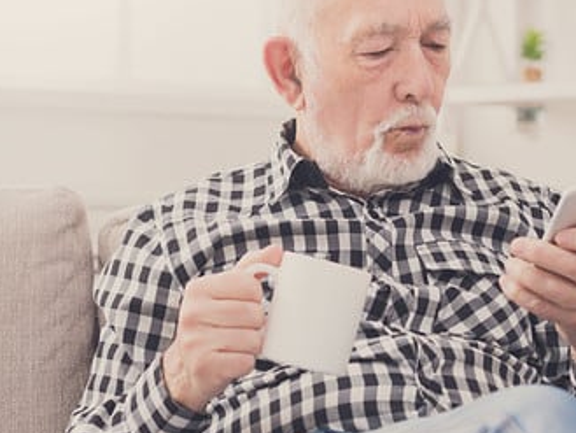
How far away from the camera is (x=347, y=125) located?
187 cm

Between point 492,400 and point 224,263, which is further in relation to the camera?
point 224,263

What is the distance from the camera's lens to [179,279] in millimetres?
1782

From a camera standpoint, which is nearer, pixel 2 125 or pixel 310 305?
pixel 310 305

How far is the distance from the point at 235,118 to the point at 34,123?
1.51ft

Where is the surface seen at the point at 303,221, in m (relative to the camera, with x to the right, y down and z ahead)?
(0.02, 0.01, 1.81)

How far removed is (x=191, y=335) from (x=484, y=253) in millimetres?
478

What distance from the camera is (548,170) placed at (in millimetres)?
3450

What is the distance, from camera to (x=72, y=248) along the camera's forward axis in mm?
1881

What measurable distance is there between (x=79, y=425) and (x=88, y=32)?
69.6 inches

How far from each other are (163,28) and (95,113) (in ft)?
1.03

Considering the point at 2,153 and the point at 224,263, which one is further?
the point at 2,153

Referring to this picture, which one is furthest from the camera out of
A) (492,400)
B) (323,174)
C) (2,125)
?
(2,125)

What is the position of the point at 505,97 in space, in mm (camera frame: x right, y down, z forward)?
(457, -251, 3257)

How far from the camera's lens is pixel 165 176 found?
3.27 metres

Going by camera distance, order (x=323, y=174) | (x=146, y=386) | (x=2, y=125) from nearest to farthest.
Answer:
1. (x=146, y=386)
2. (x=323, y=174)
3. (x=2, y=125)

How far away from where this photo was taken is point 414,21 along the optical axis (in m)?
1.85

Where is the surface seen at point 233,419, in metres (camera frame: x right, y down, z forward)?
(-0.06, 0.22, 1.67)

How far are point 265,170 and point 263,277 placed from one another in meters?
0.43

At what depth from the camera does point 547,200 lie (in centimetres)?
194

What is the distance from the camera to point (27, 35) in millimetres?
3250

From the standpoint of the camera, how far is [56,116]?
10.3 ft

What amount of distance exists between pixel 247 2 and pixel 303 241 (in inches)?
68.6
